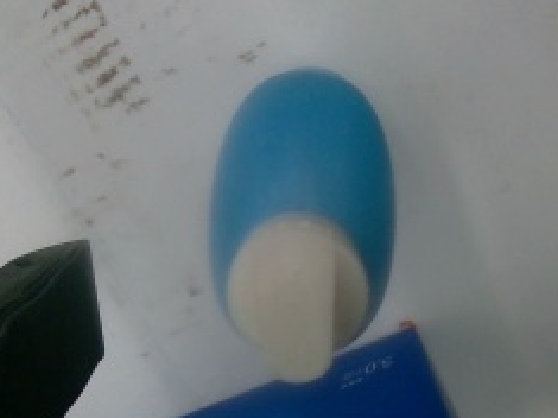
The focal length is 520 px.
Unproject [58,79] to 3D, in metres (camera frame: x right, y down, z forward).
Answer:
(-0.124, -0.073, 0.294)

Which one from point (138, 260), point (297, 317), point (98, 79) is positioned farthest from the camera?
point (138, 260)

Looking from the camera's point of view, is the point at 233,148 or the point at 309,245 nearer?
the point at 309,245

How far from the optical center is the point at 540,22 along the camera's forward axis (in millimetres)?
270

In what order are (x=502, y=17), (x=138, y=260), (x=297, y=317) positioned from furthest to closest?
(x=138, y=260), (x=502, y=17), (x=297, y=317)

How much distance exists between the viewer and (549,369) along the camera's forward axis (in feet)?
1.054

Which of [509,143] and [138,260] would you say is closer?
[509,143]

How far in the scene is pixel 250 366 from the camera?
0.334m

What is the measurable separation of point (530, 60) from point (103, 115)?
0.784ft

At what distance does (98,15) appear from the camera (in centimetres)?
28.3

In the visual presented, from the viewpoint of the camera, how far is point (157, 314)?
32.9cm

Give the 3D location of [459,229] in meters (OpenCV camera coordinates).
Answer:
(0.107, 0.012, 0.301)

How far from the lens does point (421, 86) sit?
11.11 inches

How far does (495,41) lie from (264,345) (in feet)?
0.767

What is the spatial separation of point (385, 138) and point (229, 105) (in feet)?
0.296

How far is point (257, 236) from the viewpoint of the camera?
0.120 metres

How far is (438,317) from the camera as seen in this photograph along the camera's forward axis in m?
0.317

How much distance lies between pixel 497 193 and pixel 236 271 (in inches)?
8.81

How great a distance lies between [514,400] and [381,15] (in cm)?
25.5

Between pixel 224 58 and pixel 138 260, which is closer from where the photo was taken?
pixel 224 58

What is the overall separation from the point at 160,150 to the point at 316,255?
0.207m

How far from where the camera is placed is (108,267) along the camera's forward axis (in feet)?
1.056

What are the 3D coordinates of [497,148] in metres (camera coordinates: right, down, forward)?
(0.124, -0.034, 0.288)
